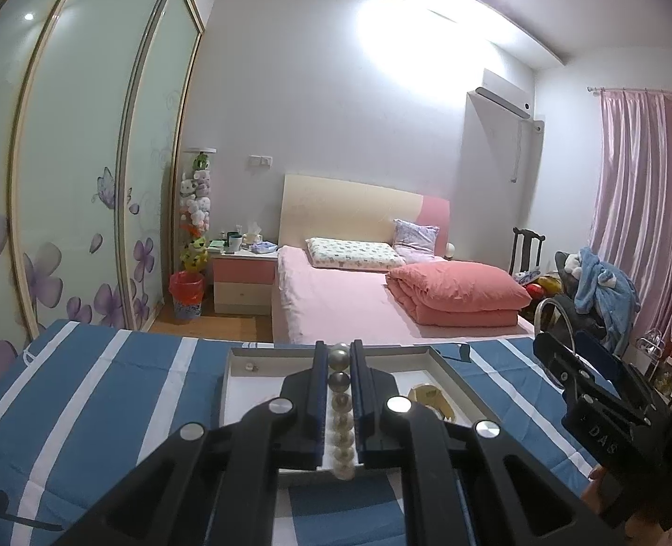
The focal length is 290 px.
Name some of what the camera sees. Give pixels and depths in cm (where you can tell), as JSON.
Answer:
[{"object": "pearl bracelet", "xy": [340, 410]}, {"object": "bedside cabinet", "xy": [244, 278], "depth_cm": 194.2}, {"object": "pink bed", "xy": [340, 297], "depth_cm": 148.9}]

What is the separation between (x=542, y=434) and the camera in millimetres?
290

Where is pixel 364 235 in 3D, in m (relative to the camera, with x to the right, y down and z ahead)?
(0.230, -0.307, 2.325)

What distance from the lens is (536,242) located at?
2409mm

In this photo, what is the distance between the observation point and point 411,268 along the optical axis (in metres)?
1.507

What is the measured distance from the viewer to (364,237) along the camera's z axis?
2332mm

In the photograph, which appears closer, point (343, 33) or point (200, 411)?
point (200, 411)

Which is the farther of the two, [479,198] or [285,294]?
[479,198]

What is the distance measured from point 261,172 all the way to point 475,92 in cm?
216.2

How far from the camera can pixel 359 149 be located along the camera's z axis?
219.0 cm

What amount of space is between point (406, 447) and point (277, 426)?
35 mm

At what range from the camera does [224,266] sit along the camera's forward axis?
1.889 metres

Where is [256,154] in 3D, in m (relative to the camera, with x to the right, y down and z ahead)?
(-0.610, -0.910, 2.025)

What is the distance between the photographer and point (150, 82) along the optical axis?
110.1 centimetres

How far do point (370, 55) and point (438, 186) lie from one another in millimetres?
1344

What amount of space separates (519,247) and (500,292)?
151.6cm

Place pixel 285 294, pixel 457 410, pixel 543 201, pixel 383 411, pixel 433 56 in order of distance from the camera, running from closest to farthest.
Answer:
pixel 383 411 → pixel 457 410 → pixel 285 294 → pixel 433 56 → pixel 543 201

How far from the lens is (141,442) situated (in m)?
0.219
